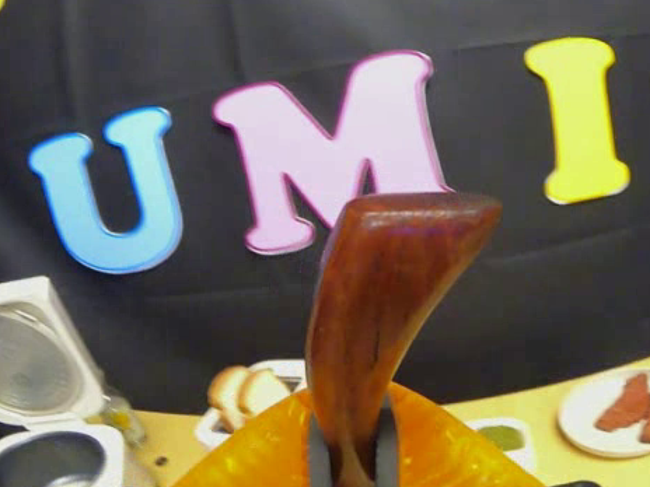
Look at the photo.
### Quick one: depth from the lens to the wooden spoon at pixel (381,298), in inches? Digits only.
3.4

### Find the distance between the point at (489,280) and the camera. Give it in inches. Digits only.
27.5

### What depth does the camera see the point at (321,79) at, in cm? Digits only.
64.8

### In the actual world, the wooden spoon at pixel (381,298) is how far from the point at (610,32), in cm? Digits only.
77.0

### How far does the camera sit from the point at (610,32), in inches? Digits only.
21.8

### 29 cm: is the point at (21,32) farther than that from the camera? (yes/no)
Yes

